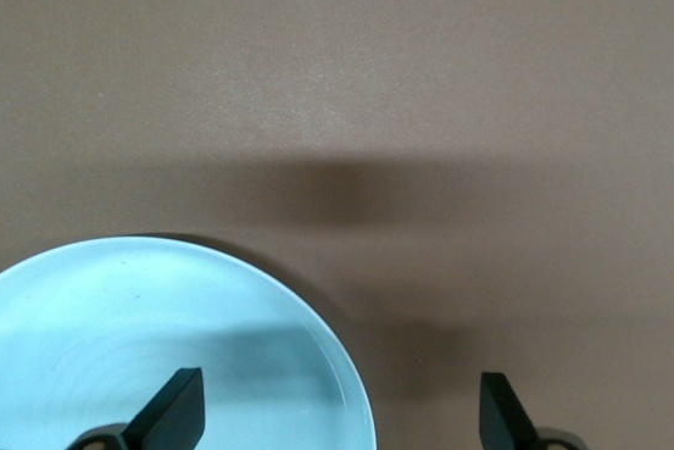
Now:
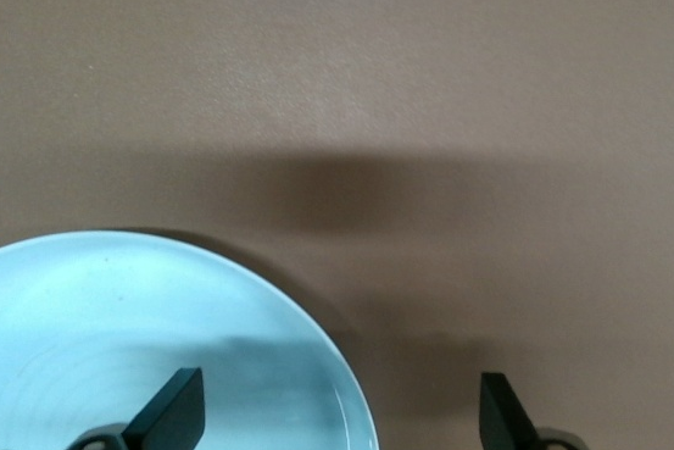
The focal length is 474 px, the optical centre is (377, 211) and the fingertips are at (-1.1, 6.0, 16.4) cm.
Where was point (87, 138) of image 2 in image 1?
[100, 157]
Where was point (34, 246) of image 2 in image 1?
[59, 254]
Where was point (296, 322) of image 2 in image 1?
[295, 309]
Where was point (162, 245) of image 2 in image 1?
[172, 247]
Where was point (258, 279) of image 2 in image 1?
[260, 273]
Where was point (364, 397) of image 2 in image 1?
[359, 376]
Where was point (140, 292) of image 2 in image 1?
[155, 289]
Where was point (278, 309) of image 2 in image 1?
[278, 298]
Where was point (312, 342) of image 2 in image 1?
[310, 326]
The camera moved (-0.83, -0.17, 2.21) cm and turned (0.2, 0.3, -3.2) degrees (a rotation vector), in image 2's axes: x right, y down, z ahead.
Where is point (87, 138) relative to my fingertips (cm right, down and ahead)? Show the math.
Same point in image 1: (100, 157)
Lens distortion: small
Corrected for the turn = (100, 157) rotated by (-0.2, -0.3, 3.2) degrees = (100, 143)
Disparity in x = 100 - 87 = 13 px
Pixels from centre = 100 - 377 = -277 px
Depth = (focal length * move right - pixels from centre * move ahead) / disparity = (474 * (-0.83) - (-277) * 2.21) / 13 = (-393.42 - (-612.17)) / 13 = 218.75 / 13 = 16.8 cm
Right of the camera = (x - centre x) * depth / focal length = (87 - 377) * 16.8 / 474 = -10.3 cm
Down from the camera = (y - centre y) * depth / focal length = (138 - 211) * 16.8 / 474 = -2.6 cm
From the fingertips = (right, down, depth) - fingertips = (-10.3, -2.6, 16.8) - (-1.1, 6.0, 16.4) = (-9.2, -8.6, 0.4) cm
Between the fingers? no
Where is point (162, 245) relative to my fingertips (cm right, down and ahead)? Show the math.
Same point in image 1: (172, 247)
Lens distortion: small
Corrected for the turn = (172, 247) rotated by (-0.2, -0.3, 3.2) degrees = (167, 237)
Disparity in y = 237 - 245 = -8 px, too small to triangulate
Depth ≈ 16.2 cm
Right of the camera = (x - centre x) * depth / focal length = (162 - 377) * 16.2 / 474 = -7.3 cm
Down from the camera = (y - centre y) * depth / focal length = (245 - 211) * 16.2 / 474 = 1.2 cm
From the fingertips = (right, down, depth) - fingertips = (-7.3, 1.2, 16.2) - (-1.1, 6.0, 16.4) = (-6.2, -4.8, -0.2) cm
Between the fingers? no
